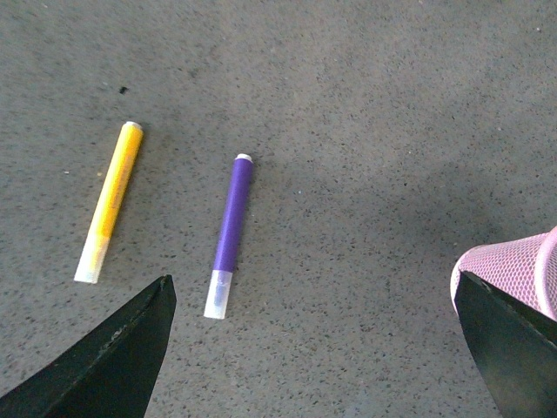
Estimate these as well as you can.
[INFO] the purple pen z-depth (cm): 27.4
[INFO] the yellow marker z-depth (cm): 27.4
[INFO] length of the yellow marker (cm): 13.1
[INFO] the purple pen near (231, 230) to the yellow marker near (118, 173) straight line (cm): 10.0
